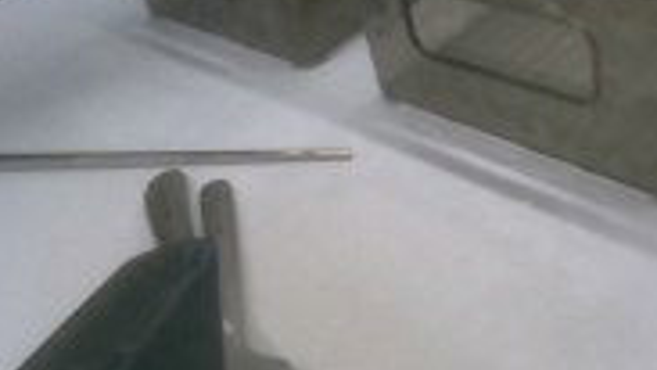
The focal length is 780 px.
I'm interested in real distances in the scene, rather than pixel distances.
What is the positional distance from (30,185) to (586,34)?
251 mm

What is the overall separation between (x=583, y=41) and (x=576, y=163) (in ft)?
0.161

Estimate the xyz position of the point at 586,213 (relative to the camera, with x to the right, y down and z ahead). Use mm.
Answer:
(90, 10, 262)

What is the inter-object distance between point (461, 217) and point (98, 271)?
13.9 centimetres

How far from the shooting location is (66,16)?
505mm

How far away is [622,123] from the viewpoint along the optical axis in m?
0.250

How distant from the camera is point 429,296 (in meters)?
0.252

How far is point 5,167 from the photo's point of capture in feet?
1.254

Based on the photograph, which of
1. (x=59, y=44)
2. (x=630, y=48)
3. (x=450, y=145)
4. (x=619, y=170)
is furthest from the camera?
(x=59, y=44)

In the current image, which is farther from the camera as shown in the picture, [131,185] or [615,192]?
[131,185]

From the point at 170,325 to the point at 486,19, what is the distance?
0.706 feet

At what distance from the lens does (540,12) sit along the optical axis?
9.83 inches

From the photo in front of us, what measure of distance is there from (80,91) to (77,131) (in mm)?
40

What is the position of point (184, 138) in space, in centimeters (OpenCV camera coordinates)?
(-6.3, -2.0, 36.3)

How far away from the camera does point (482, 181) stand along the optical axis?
11.38 inches

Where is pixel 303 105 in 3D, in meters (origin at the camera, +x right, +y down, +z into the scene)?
(-0.010, -0.035, 0.360)

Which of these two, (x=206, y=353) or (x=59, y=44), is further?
(x=59, y=44)

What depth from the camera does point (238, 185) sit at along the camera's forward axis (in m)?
0.325

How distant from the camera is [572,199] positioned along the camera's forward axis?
0.883 ft

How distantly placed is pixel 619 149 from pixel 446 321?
8.5 cm

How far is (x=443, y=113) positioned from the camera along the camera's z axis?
0.323m

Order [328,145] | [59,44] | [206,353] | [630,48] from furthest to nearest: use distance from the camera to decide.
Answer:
[59,44] > [328,145] > [630,48] > [206,353]

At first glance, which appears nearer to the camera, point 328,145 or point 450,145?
point 450,145
